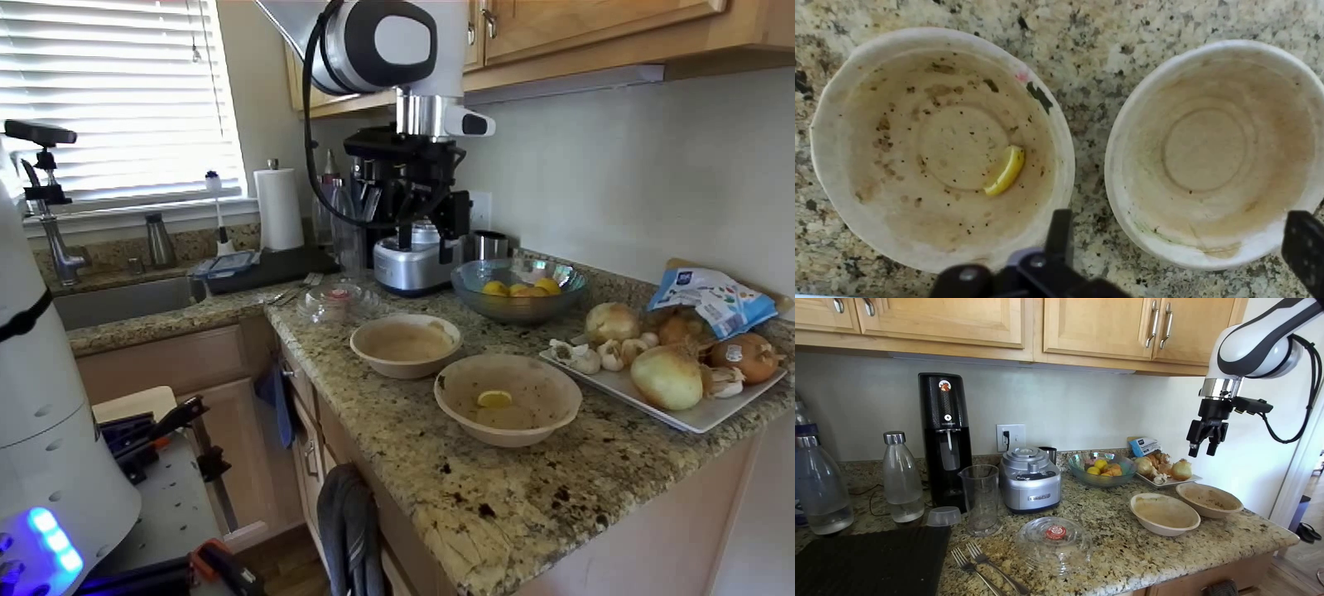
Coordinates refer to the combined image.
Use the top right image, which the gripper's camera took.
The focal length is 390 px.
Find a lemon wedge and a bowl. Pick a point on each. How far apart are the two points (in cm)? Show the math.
Lemon wedge: pixel (1007, 170), depth: about 36.1 cm
Bowl: pixel (898, 203), depth: about 36.4 cm
Difference in the image plane: about 10.7 cm
Depth difference = 36.4 - 36.1 = 0.3 cm
Total distance = sqrt(difference in the image plane^2 + depth difference^2) = sqrt(10.7^2 + 0.3^2) = 10.7 cm
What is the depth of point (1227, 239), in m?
0.39
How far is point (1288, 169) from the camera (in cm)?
38.3
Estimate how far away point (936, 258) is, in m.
0.36
